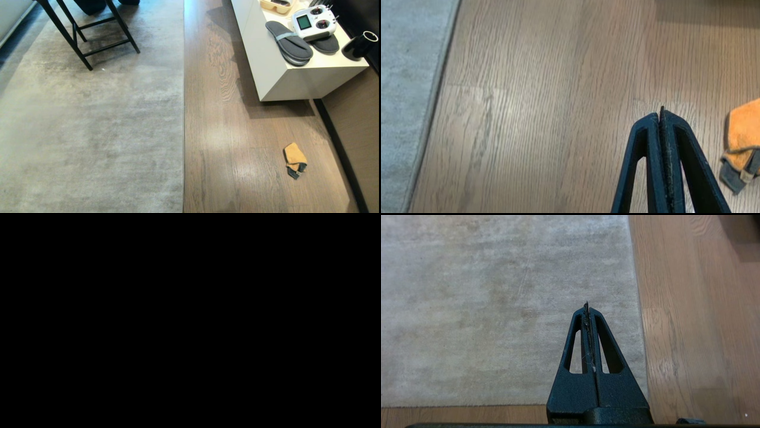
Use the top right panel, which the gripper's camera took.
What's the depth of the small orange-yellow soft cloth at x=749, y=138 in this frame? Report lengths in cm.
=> The small orange-yellow soft cloth at x=749, y=138 has a depth from the camera of 61.5 centimetres.
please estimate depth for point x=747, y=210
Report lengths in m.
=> From the lens, point x=747, y=210 is about 0.608 metres away.
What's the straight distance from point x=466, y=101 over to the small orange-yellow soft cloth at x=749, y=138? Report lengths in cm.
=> The small orange-yellow soft cloth at x=749, y=138 lies at a distance from point x=466, y=101 of about 55.0 centimetres.
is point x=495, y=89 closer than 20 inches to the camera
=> nope
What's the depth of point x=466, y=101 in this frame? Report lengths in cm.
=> Point x=466, y=101 has a depth from the camera of 76.3 centimetres.
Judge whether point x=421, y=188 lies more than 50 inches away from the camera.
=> nope
